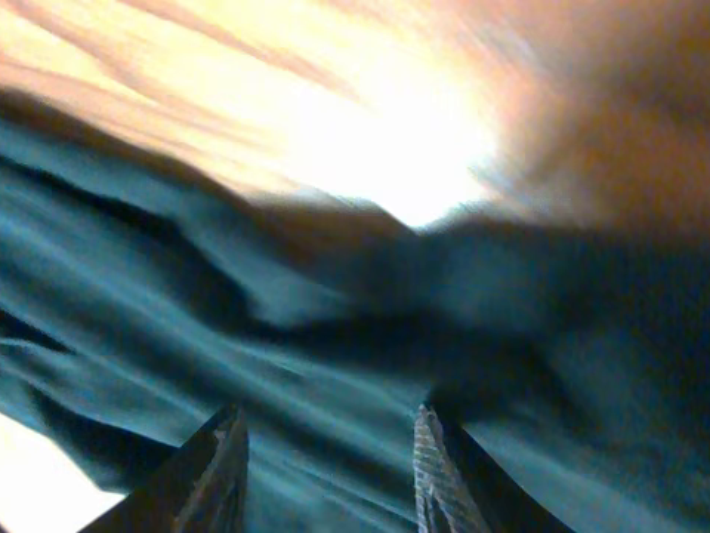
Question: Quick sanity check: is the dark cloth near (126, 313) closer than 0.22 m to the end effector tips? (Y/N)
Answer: Y

